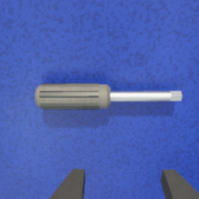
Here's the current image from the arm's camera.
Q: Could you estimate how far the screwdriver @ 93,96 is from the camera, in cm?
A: Approx. 17.7 cm
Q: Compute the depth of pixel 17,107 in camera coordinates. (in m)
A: Approx. 0.208 m
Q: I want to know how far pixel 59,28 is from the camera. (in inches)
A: Approx. 6.8 in
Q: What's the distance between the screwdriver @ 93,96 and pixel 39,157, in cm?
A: Approx. 10.9 cm
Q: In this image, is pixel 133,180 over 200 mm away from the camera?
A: Yes
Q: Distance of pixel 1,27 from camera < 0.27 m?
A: Yes
